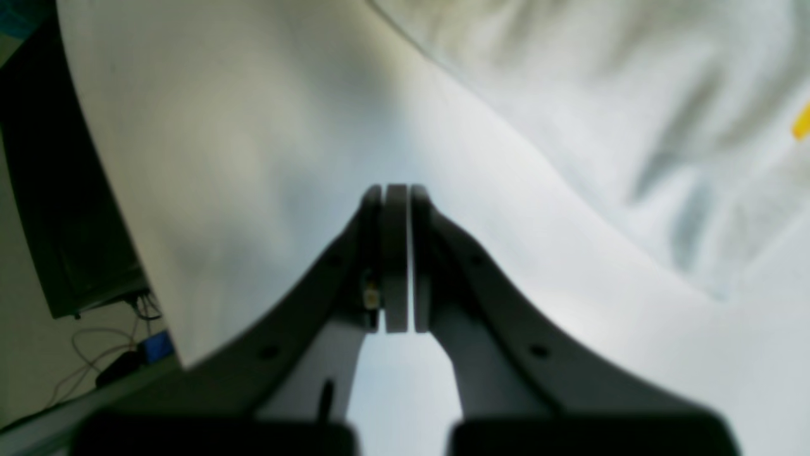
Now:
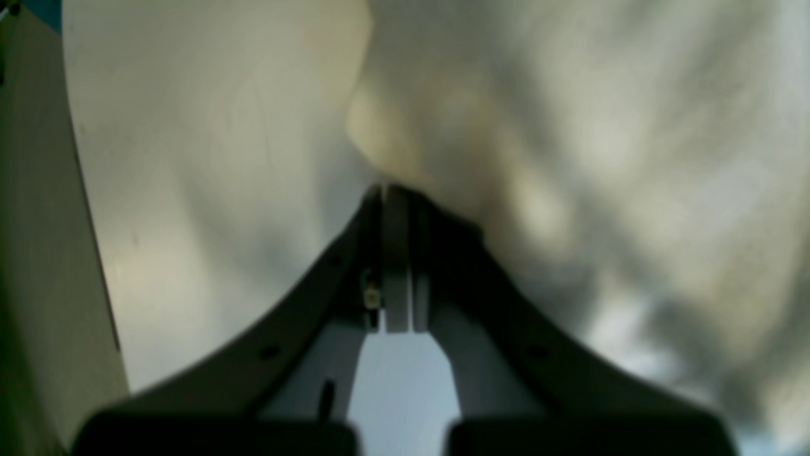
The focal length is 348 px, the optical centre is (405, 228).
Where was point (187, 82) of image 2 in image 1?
out of view
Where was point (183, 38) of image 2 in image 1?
out of view
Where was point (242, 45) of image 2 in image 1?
out of view
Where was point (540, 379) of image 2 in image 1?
on the gripper
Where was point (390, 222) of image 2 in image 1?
on the gripper
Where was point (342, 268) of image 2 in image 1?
on the gripper
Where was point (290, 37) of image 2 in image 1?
out of view
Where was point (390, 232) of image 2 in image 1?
on the gripper
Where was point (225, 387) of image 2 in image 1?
on the gripper
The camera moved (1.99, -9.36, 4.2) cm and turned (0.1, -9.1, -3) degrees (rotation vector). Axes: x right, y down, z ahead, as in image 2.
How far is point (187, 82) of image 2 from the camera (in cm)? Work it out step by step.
Same point in image 1: out of view, so can't triangulate
Depth by eye: about 12.8 cm
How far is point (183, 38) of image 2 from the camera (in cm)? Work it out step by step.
Same point in image 1: out of view, so can't triangulate
Depth by eye: about 12.7 cm
